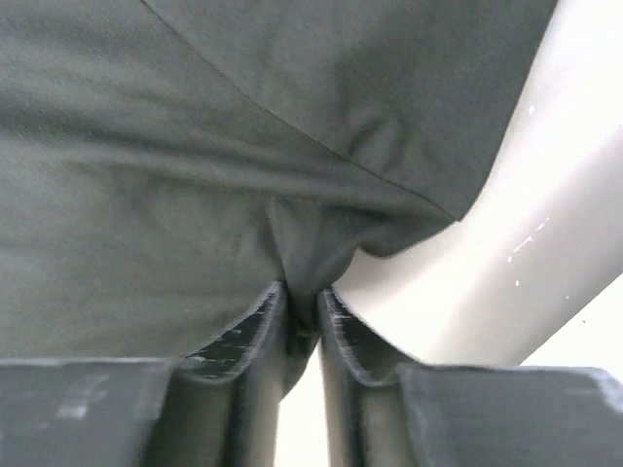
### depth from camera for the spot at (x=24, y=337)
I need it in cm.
14.1 cm.

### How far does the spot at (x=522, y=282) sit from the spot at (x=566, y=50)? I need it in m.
0.083 m.

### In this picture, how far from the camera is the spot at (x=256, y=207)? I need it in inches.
5.0 in.

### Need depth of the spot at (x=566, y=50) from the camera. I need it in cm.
11.6 cm.

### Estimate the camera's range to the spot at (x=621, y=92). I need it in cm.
12.2 cm.

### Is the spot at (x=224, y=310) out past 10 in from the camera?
No.

